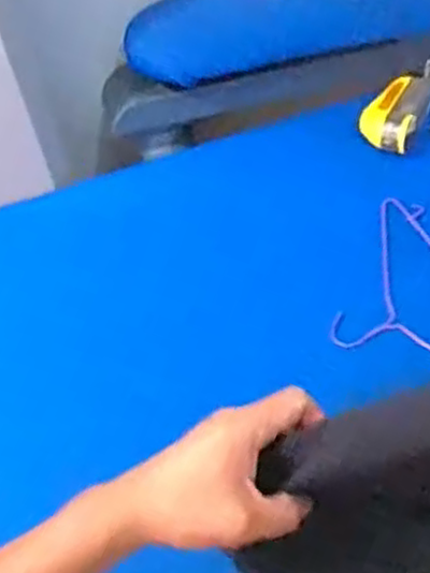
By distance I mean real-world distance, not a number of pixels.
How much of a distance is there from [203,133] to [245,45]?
0.522ft

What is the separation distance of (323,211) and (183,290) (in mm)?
294

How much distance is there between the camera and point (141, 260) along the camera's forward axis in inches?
54.58

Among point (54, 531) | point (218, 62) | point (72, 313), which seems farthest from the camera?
point (72, 313)

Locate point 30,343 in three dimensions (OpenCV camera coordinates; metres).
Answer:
(-0.323, 0.102, 1.373)

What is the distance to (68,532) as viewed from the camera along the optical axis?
0.444 m

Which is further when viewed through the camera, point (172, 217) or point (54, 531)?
point (172, 217)

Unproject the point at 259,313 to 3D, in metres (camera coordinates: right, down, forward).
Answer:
(0.084, 0.051, 1.429)

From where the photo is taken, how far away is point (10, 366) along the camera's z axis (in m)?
1.353

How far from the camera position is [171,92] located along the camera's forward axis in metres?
1.274

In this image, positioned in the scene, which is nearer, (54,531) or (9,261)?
(54,531)

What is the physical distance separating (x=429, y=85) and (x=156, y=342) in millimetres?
664

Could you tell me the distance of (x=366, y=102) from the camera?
1.286 meters

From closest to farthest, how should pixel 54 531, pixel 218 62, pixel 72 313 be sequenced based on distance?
pixel 54 531 → pixel 218 62 → pixel 72 313

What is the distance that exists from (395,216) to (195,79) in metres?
0.398

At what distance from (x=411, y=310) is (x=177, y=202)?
464mm

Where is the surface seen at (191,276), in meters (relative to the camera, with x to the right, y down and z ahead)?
(-0.042, -0.018, 1.421)

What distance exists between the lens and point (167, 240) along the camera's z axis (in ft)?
4.558

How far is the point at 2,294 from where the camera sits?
4.500 ft

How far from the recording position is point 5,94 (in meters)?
1.185

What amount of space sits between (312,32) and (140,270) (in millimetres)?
503

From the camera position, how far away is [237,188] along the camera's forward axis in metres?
1.367

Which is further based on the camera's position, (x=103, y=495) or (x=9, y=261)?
(x=9, y=261)
